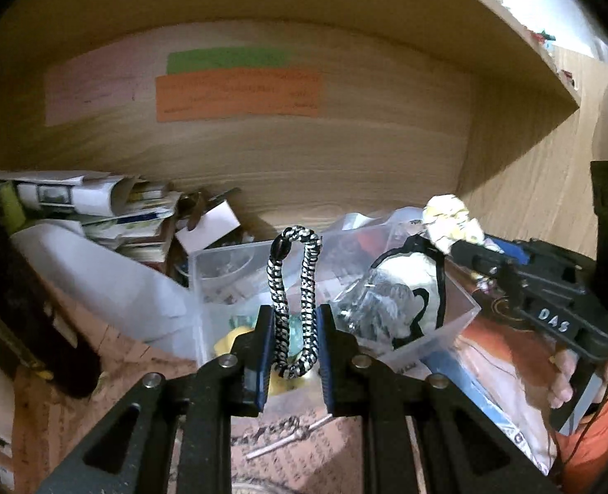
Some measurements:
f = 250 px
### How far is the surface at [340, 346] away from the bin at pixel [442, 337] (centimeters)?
Around 17.6 centimeters, point to point.

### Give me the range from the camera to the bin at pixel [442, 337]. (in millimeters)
206 millimeters from the camera.

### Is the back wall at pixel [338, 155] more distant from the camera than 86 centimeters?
Nope.

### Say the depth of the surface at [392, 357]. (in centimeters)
16.7 centimeters, roughly.

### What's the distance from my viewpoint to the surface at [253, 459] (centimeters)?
Approximately 14.7 centimeters.

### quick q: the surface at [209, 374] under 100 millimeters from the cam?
Yep.

